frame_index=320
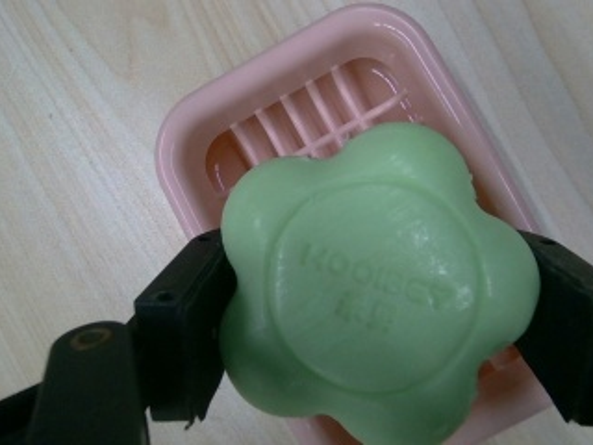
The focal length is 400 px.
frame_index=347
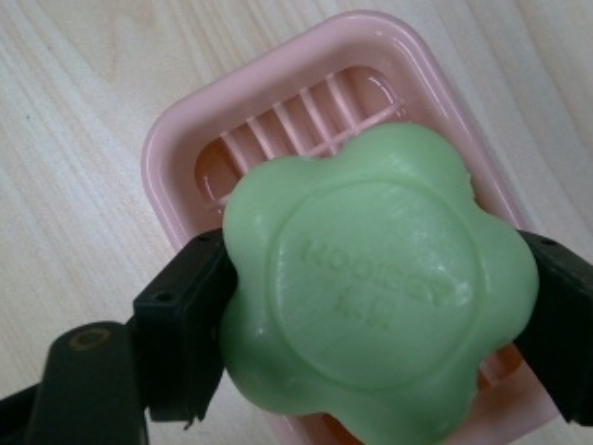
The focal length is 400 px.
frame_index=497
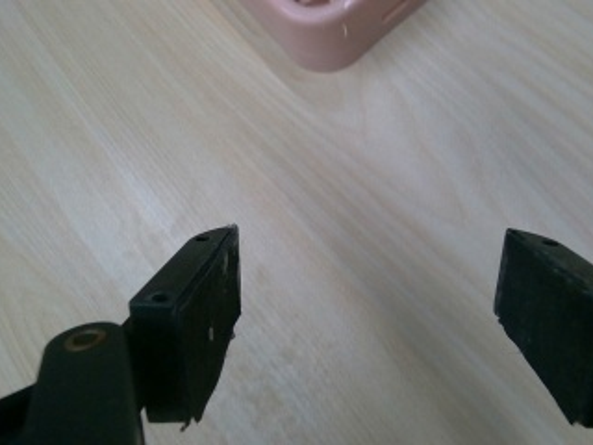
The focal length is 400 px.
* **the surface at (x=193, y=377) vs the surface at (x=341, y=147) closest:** The surface at (x=193, y=377)
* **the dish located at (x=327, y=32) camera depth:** 15.6 centimeters
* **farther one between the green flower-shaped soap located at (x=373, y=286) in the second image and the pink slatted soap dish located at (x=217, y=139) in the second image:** The pink slatted soap dish
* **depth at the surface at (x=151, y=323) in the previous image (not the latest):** 6.7 centimeters
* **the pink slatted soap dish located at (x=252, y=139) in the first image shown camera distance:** 12.6 centimeters
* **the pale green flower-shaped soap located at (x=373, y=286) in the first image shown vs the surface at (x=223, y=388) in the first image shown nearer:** The pale green flower-shaped soap located at (x=373, y=286) in the first image shown
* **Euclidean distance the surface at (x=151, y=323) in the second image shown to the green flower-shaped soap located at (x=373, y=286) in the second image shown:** 3.7 centimeters
